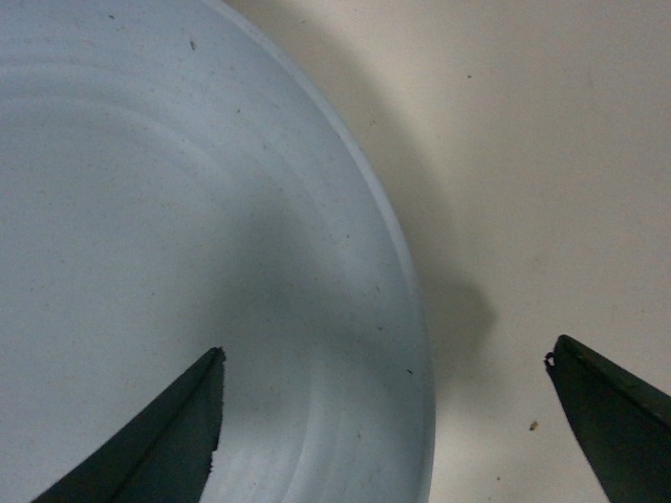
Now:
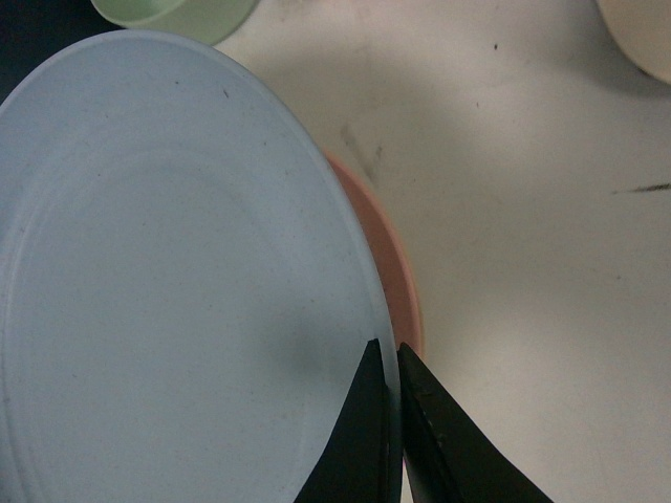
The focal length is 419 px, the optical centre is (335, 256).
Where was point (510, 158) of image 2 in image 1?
out of view
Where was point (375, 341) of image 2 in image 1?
on the gripper
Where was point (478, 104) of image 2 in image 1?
out of view
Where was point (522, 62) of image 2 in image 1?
out of view
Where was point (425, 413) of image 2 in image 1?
on the gripper
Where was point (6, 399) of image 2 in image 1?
out of view
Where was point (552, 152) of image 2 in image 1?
out of view
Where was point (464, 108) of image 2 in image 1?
out of view
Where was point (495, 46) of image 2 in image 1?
out of view
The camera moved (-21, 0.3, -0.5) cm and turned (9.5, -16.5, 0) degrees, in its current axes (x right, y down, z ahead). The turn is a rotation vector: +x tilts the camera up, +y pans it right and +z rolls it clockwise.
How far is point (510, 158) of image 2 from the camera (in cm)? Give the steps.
Match in image 1: out of view, so can't triangulate
Depth by eye ≈ 19.2 cm
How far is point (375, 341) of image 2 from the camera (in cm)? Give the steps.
Match in image 1: it moves with the camera, so can't triangulate
Depth by eye ≈ 9.2 cm
